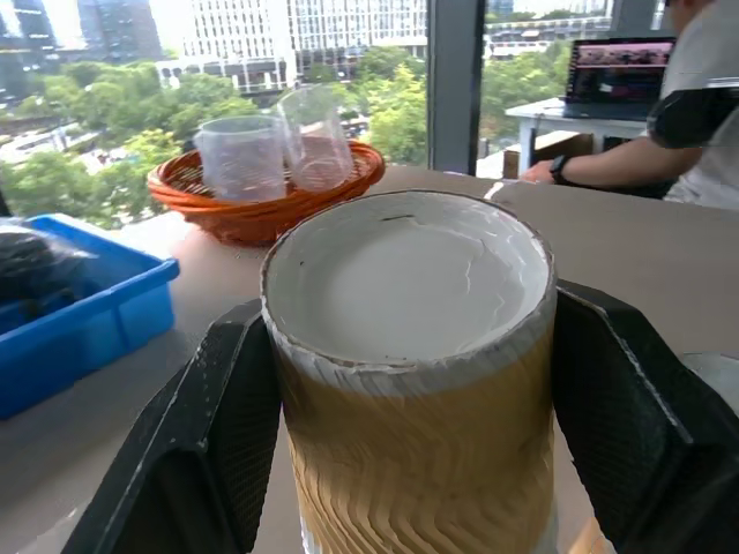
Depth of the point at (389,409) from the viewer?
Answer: 2.6in.
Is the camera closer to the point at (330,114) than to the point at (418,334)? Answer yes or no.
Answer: No.
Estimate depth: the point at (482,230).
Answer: 3.8in.
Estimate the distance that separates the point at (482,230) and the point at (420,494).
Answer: 2.1in.
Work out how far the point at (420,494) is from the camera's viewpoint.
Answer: 2.8in.
